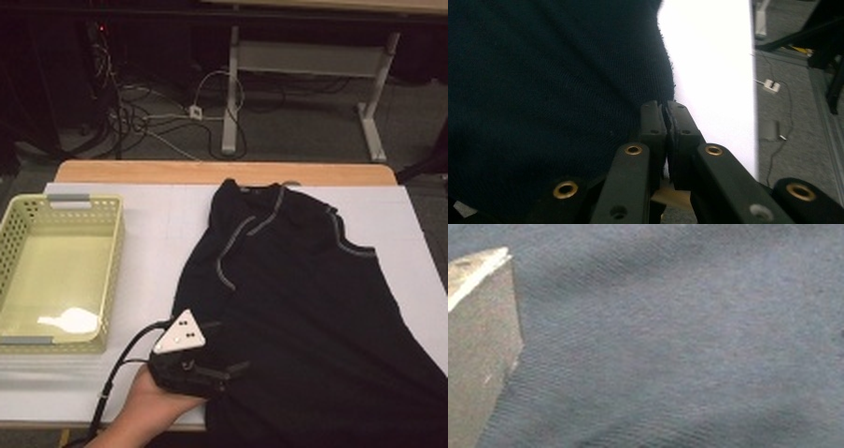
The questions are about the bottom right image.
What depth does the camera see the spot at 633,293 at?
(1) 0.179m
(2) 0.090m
(1)
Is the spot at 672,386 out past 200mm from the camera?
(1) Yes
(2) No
(2)
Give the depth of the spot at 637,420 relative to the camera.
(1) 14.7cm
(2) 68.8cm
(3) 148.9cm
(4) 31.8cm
(1)
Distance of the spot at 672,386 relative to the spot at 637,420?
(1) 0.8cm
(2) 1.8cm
(2)
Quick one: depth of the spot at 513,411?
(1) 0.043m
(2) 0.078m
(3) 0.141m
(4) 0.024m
(3)
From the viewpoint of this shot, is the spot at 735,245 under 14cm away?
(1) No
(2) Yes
(1)
